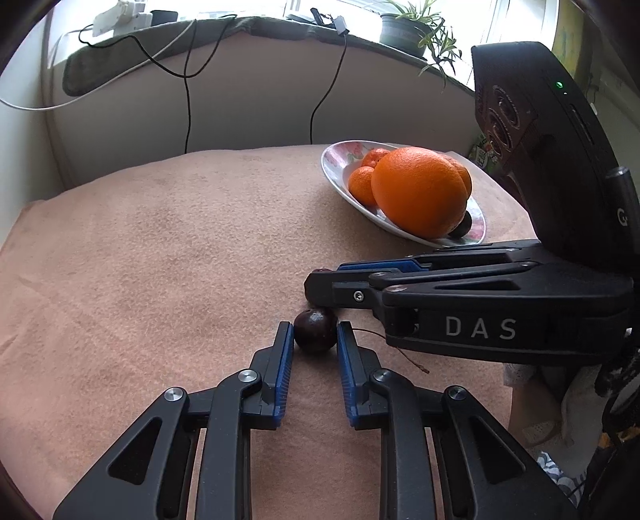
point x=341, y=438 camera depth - 10 centimeters
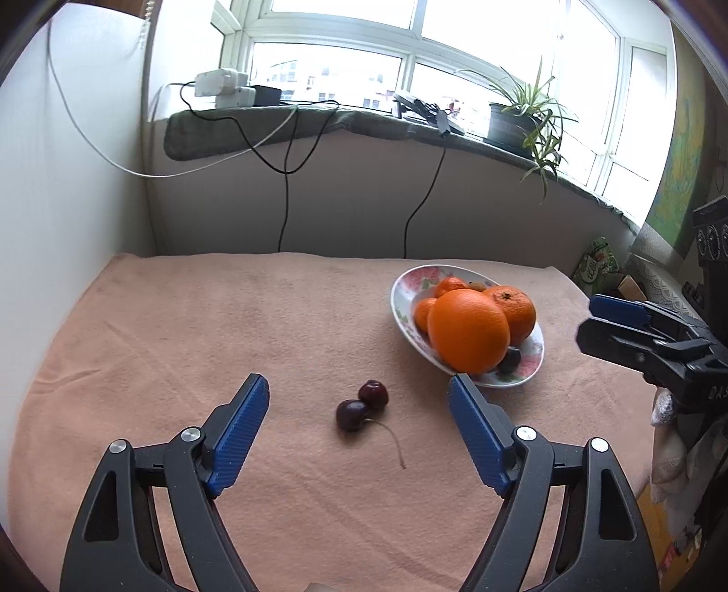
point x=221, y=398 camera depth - 19 centimeters
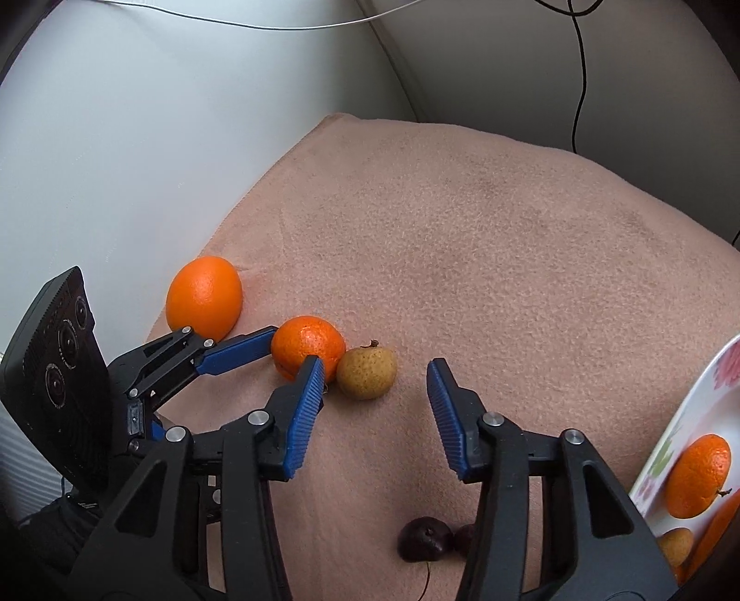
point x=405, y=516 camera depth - 10 centimeters
